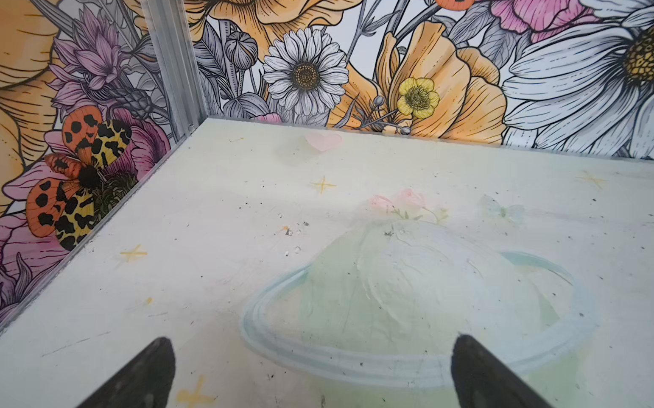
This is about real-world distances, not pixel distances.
Q1. Measure the spot at 488,291 to the spot at 507,133, straight line. No need to be exact.
A1. 290 mm

Q2. How far is the spot at 507,133 from where the picture was taken? No need to be exact.
A2. 437 mm

Q3. Under 600 mm from the camera, the spot at 546,170? (Y/N)
A3. Y

